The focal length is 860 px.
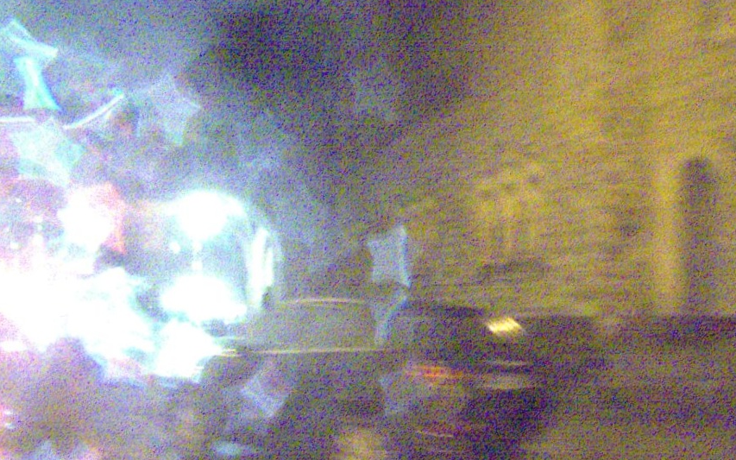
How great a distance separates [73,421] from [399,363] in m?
7.84

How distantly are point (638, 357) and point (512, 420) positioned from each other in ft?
16.7

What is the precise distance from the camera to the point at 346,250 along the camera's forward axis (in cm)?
2833

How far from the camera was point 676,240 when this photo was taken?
45.3 feet

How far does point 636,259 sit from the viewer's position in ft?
45.7

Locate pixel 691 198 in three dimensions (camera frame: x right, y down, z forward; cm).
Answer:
(521, -50, 1353)

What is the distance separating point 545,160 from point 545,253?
1.65 metres

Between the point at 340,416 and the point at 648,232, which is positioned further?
the point at 648,232

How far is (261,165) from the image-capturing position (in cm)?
2865

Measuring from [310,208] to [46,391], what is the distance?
12792 millimetres

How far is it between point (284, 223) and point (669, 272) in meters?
16.7

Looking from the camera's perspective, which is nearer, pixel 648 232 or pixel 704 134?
pixel 704 134

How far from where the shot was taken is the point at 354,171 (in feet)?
88.2

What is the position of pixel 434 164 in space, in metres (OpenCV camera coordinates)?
(1.62, -1.51, 20.63)

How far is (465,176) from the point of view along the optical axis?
1879 centimetres

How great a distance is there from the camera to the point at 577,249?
14.3 metres

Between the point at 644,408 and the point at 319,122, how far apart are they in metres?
19.9

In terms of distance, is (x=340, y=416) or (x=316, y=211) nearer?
(x=340, y=416)

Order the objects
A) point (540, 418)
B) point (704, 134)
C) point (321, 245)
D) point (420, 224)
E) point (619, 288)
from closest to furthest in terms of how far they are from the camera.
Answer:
1. point (540, 418)
2. point (704, 134)
3. point (619, 288)
4. point (420, 224)
5. point (321, 245)

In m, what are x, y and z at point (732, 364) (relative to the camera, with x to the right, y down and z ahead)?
(5.13, 1.82, 11.62)

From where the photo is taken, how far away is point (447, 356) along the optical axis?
6.66 meters

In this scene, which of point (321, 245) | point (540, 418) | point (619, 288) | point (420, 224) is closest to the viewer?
point (540, 418)

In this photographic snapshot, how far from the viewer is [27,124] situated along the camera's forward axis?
82.0 feet
